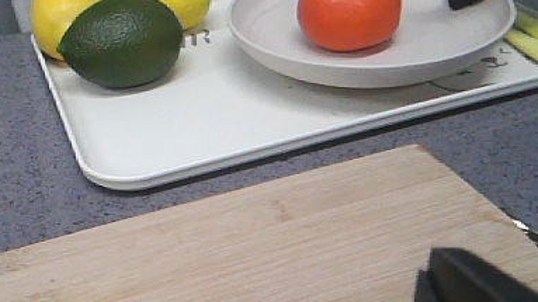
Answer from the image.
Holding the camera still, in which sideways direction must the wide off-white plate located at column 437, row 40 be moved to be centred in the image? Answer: Left
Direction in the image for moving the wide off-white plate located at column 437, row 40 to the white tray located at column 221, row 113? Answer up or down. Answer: Down
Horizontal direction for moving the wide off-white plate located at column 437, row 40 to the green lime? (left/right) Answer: Left
